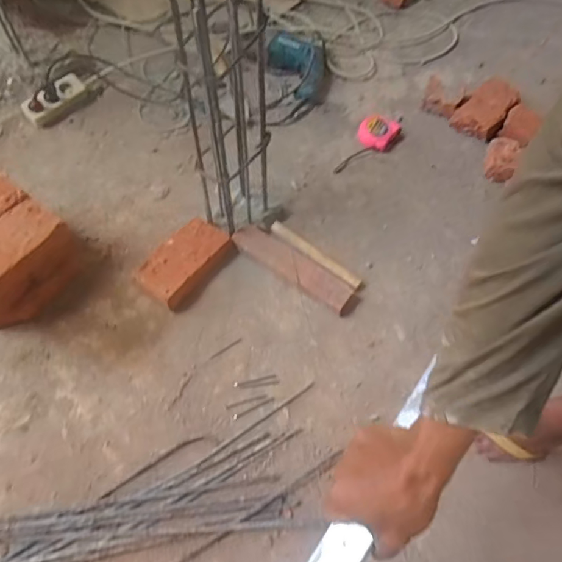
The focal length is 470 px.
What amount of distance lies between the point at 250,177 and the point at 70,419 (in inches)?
24.89

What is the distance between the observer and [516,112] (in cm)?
117.6

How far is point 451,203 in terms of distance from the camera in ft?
3.572

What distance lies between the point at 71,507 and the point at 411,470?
61.6cm

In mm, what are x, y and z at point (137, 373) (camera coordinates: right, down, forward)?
(-265, 172, 875)

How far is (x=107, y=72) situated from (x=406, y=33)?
2.850 feet

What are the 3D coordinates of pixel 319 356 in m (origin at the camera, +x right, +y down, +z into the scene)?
(0.073, 0.145, 0.902)

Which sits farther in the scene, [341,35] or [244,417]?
[341,35]

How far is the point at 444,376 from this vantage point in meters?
0.356

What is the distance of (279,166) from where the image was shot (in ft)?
3.682

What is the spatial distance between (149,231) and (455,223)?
68.5 centimetres

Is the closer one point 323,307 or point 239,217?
point 323,307

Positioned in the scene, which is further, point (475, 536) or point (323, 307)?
point (323, 307)

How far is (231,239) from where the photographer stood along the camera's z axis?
0.979 m

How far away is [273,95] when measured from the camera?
123.3cm

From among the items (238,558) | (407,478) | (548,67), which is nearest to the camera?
(407,478)

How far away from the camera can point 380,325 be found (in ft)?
3.057

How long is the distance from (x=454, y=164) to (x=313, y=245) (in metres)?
0.433

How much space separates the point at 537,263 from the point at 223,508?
2.125 feet

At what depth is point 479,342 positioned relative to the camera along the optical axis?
1.072 feet

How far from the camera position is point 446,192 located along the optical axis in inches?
43.51

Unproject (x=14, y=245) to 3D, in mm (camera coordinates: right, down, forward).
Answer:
(-467, -63, 828)

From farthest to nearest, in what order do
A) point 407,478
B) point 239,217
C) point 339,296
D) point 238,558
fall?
point 239,217 > point 339,296 > point 238,558 > point 407,478
